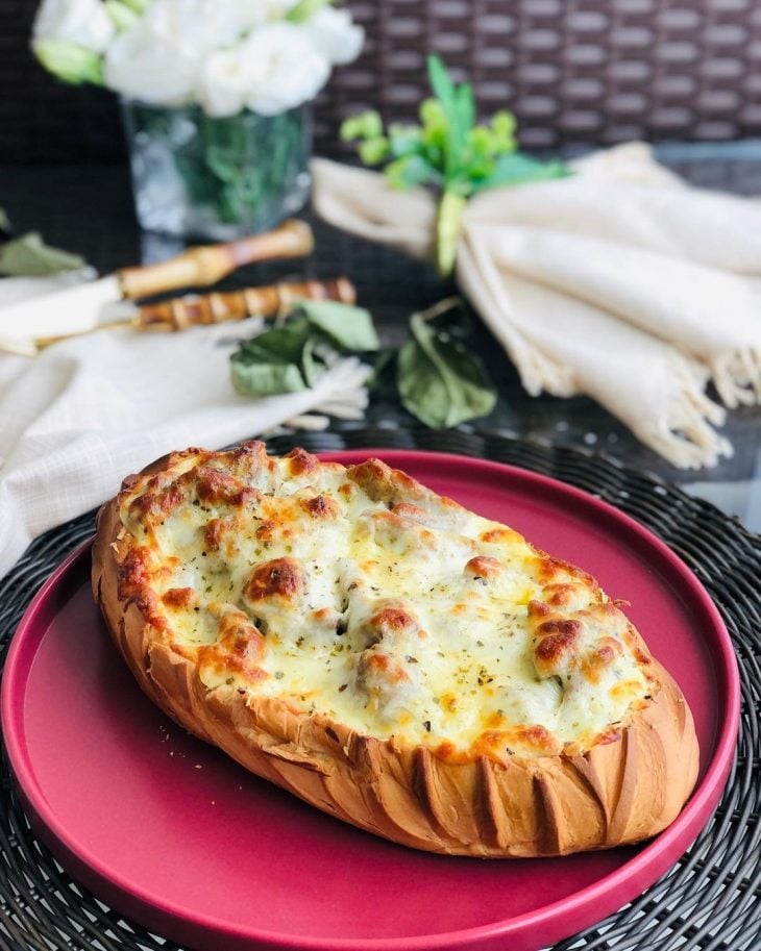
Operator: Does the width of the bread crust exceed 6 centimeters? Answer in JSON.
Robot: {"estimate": true}
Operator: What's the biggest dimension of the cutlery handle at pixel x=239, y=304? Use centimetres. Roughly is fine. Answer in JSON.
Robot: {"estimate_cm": 12}
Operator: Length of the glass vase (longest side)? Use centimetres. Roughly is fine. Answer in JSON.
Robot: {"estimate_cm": 10}
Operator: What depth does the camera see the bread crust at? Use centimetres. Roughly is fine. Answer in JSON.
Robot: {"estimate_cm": 71}
